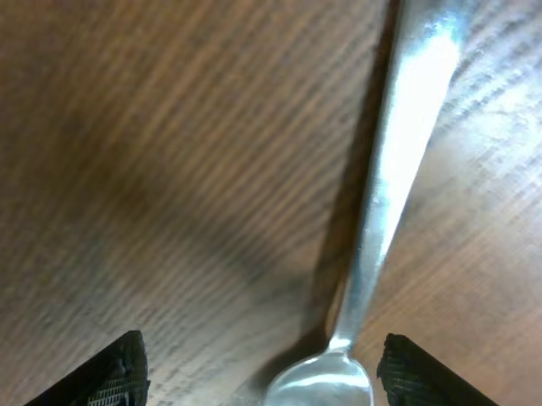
1. How do I get my jaws over to the spoon? Need all three directions. Tell me briefly.
You'd move 0.7 in to the right, 1.1 in down and 0.5 in forward.
